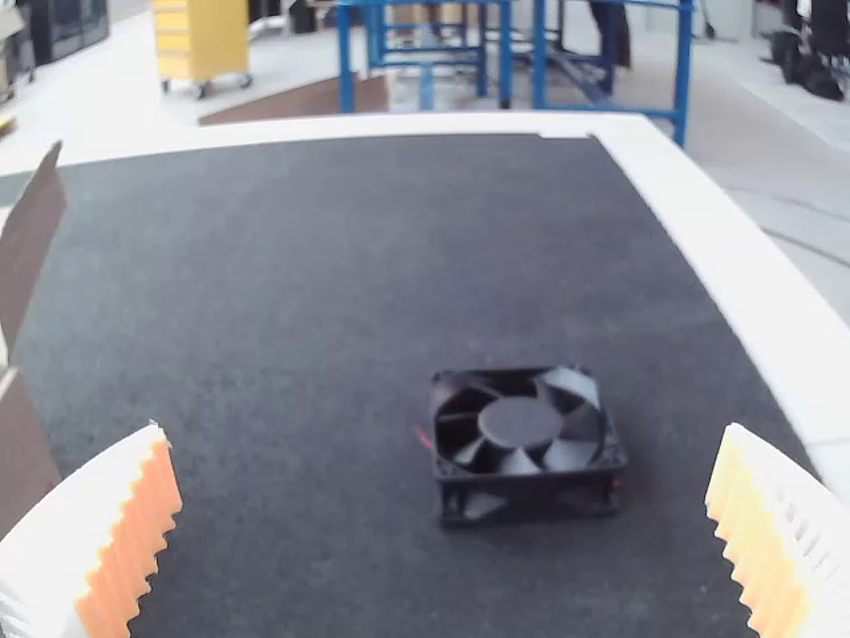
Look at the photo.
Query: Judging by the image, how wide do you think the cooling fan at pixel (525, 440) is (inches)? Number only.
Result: 3.6
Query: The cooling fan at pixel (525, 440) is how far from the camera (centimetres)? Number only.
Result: 36.1
